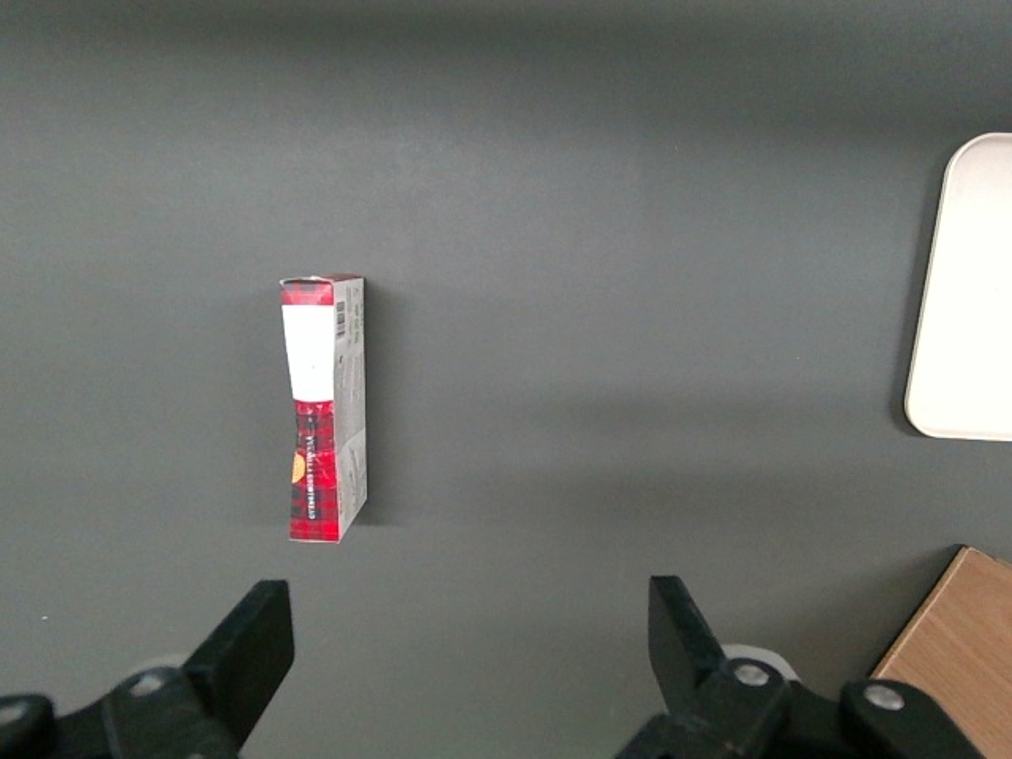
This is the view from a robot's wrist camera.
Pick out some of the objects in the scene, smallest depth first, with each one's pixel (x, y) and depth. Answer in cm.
red and white box: [323, 317]; 43.1 cm
brown wooden block: [957, 647]; 53.5 cm
white tray: [960, 381]; 53.7 cm

